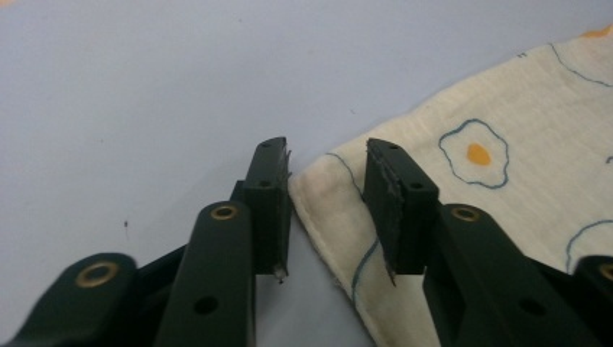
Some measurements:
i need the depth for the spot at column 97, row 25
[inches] The spot at column 97, row 25 sits about 5.7 in away.
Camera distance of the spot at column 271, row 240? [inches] 3.1 in.
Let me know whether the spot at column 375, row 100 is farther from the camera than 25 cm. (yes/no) no
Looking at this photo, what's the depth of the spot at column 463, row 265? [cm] Depth: 5.8 cm.
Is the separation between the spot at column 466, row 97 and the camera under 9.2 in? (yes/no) yes
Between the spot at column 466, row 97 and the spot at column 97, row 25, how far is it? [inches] They're about 6.6 in apart.
